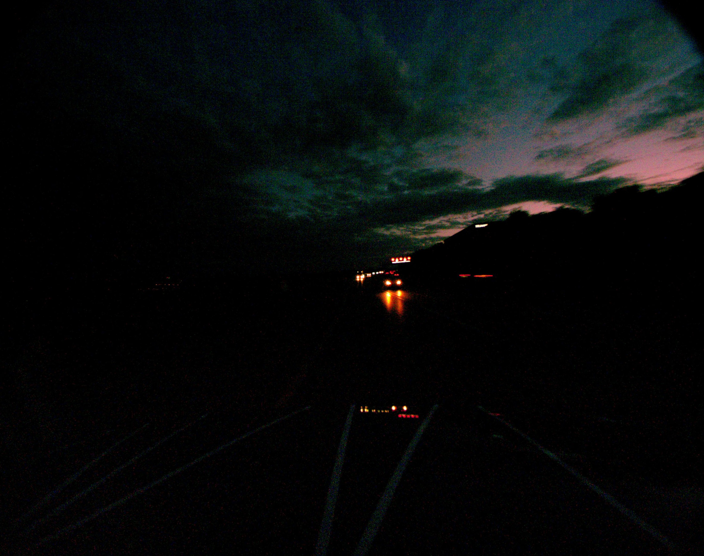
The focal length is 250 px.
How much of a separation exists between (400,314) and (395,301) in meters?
5.33

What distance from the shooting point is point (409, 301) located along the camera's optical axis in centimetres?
1561

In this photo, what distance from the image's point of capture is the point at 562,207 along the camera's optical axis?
47310mm

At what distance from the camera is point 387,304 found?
14589 millimetres

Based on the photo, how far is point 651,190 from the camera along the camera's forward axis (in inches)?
1259

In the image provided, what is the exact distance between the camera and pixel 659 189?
31769 millimetres

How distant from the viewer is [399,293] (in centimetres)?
2290

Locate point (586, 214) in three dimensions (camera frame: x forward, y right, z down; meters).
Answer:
(44.44, 41.94, -11.85)

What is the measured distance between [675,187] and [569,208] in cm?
1524

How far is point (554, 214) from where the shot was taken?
47.9m

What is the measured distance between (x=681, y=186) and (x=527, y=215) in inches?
1150

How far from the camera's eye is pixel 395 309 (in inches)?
477

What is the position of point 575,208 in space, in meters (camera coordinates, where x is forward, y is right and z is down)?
(45.45, 40.85, -13.30)

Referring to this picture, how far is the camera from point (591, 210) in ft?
130

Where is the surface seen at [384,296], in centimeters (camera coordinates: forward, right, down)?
(2013, 252, 128)
